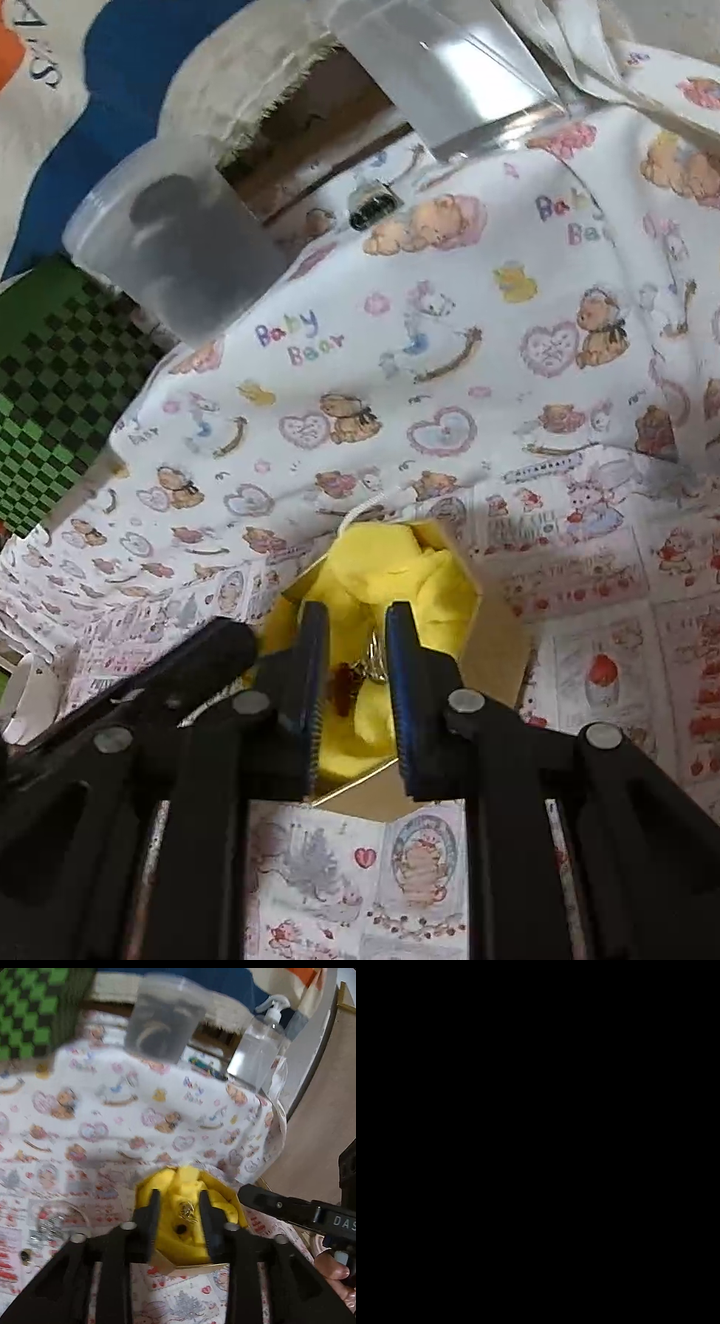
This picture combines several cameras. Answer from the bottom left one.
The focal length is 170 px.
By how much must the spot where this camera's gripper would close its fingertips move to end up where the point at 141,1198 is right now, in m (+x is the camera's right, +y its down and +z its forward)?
(-0.036, 0.013, 0.029)

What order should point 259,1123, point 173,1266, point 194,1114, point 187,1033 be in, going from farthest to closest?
point 259,1123 > point 194,1114 > point 187,1033 > point 173,1266

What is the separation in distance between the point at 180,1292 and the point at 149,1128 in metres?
0.19

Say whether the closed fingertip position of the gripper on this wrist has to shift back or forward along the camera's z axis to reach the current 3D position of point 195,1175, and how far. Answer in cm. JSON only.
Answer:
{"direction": "forward", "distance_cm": 6.8}

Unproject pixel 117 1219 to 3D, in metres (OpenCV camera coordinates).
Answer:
(-0.066, 0.079, 0.161)

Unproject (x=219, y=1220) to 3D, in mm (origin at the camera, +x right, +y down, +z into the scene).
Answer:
(23, 41, 86)

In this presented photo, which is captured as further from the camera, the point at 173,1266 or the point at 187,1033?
the point at 187,1033

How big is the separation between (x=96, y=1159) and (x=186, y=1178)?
124 mm

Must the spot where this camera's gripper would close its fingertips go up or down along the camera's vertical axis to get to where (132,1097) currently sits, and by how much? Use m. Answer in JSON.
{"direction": "up", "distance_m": 0.093}

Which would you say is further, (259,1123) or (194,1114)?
(259,1123)

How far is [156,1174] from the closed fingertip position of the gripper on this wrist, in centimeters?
5.9

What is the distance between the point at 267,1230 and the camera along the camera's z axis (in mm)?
231

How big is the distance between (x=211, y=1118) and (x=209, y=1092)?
4.0 cm

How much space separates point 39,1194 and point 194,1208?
0.599 feet

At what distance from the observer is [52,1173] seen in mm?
165

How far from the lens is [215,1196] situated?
0.20 m

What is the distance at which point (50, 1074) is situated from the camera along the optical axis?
11.7 centimetres

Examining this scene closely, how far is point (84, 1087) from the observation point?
0.14 metres

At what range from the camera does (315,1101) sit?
24.6 centimetres

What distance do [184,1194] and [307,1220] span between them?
0.14 metres

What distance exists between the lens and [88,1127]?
176 mm

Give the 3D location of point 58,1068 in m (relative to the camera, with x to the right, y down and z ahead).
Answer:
(-0.113, -0.075, 0.118)

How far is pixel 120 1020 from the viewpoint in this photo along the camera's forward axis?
0.19m

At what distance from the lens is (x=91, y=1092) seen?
5.95 inches

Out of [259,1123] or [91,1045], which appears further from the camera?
[259,1123]

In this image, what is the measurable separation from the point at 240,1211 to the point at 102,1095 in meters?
0.20

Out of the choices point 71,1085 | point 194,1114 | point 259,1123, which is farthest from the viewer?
point 259,1123
